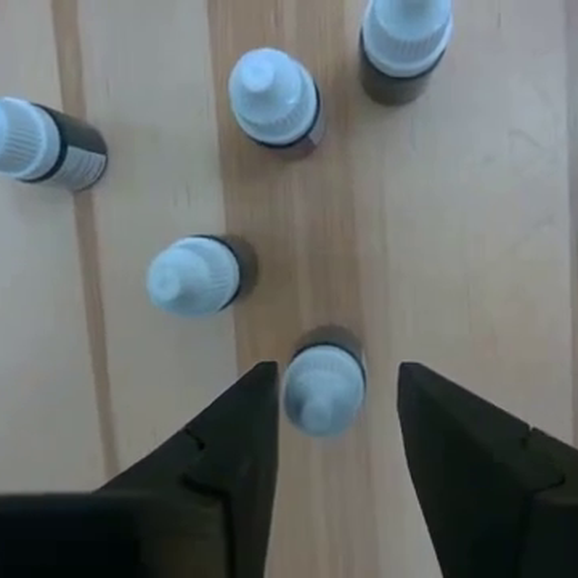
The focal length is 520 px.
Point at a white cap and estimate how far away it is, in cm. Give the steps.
Pixel: (272, 85)
Opposite edges: (272, 48), (272, 143)
Size in the image = 143 - 48 = 95 px
Actual size ≈ 1.8 cm
Depth = focal length × actual size / size in the image = 520 × 1.8 / 95 = 9.9 cm
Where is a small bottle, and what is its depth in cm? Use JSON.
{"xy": [7, 134], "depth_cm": 10.7}
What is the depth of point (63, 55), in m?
0.144
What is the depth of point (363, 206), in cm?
13.9
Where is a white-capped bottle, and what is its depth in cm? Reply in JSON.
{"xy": [203, 272], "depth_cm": 10.3}
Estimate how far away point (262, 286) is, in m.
0.145
